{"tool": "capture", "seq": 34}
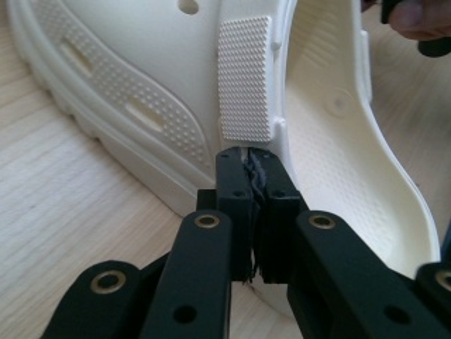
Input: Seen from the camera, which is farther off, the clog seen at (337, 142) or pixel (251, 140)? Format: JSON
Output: {"result": "clog seen at (337, 142)"}
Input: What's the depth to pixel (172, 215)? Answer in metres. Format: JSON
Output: {"result_m": 0.152}
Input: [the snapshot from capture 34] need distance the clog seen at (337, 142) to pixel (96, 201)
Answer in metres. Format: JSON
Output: {"result_m": 0.144}
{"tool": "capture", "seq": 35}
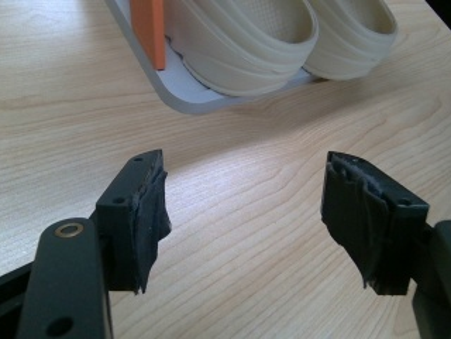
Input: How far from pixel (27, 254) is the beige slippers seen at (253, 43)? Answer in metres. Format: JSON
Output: {"result_m": 0.160}
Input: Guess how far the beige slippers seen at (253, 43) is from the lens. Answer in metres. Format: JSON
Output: {"result_m": 0.179}
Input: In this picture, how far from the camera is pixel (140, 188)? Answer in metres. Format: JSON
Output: {"result_m": 0.080}
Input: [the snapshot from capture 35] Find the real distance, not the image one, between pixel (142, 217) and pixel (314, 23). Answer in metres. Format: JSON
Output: {"result_m": 0.188}
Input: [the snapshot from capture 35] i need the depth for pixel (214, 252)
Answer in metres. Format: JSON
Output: {"result_m": 0.173}
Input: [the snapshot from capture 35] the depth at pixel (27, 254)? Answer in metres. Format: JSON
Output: {"result_m": 0.134}
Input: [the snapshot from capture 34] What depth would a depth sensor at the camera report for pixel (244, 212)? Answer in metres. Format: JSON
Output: {"result_m": 0.079}
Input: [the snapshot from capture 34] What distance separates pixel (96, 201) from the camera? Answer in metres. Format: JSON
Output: {"result_m": 0.138}
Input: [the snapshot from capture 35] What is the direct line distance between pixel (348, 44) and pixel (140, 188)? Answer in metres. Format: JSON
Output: {"result_m": 0.221}
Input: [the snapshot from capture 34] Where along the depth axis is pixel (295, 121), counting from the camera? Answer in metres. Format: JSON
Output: {"result_m": 0.193}
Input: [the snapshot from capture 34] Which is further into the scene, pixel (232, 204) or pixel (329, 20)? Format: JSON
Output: {"result": "pixel (329, 20)"}
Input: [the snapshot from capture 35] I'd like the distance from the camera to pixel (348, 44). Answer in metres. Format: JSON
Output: {"result_m": 0.237}
